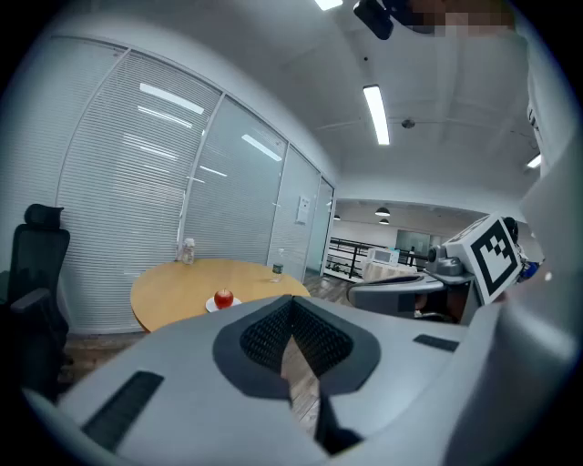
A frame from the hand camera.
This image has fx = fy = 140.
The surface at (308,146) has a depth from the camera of 2.20 m.
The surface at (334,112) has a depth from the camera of 1.96 m.
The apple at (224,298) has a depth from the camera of 0.46 m.
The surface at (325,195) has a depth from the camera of 3.00 m.
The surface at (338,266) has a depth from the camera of 3.74 m.
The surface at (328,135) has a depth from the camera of 2.64 m.
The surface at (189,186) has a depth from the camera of 0.95 m.
